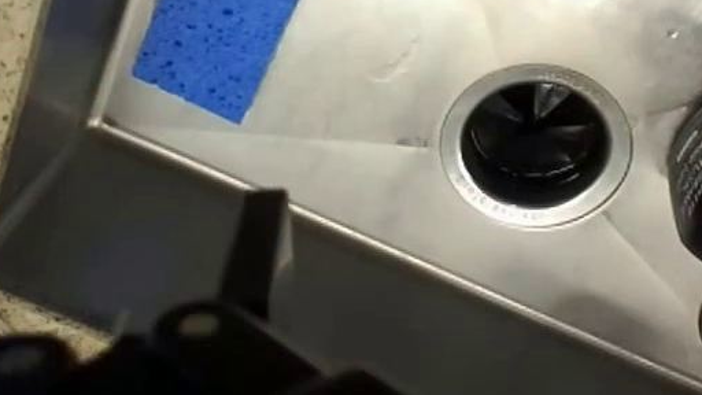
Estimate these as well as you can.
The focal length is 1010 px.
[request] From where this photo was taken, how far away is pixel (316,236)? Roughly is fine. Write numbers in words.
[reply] sixty-five centimetres
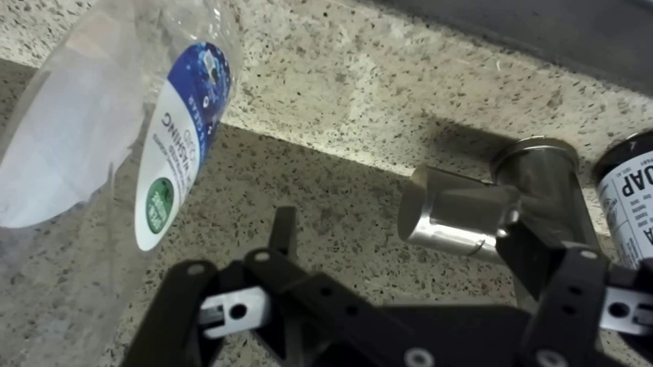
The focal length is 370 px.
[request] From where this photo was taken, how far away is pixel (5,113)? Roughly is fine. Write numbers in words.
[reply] twenty-five centimetres
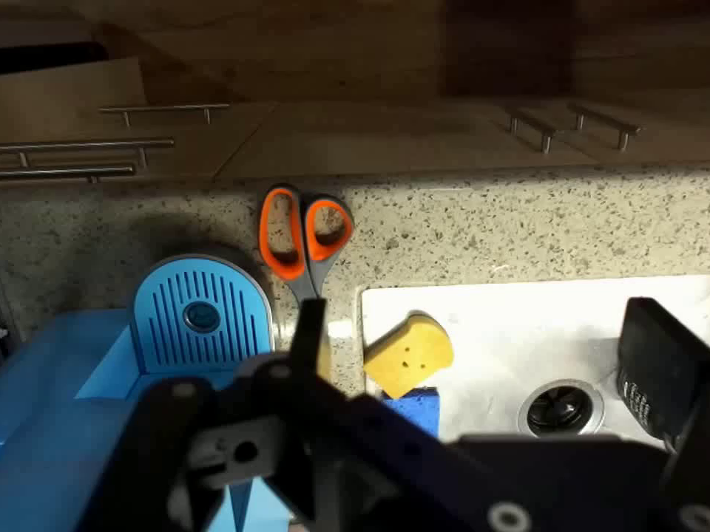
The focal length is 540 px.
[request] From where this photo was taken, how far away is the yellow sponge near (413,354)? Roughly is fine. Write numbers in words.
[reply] sixty-five centimetres
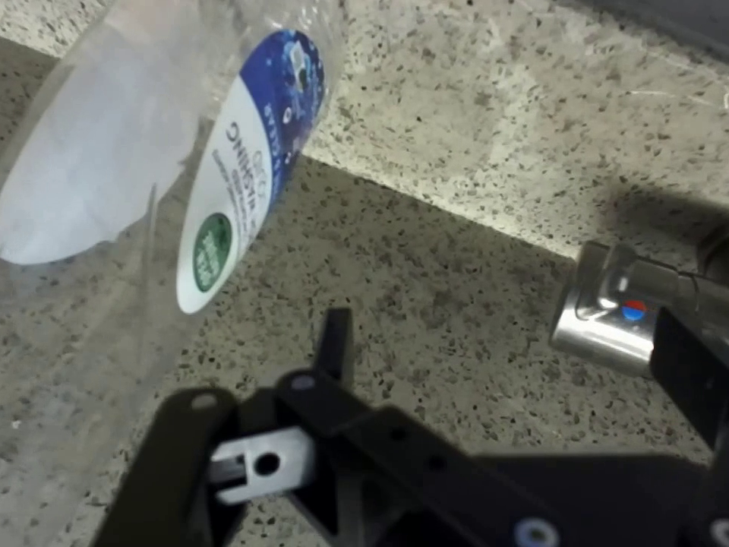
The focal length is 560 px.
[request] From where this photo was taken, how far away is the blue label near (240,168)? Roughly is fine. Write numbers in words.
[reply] seventeen centimetres
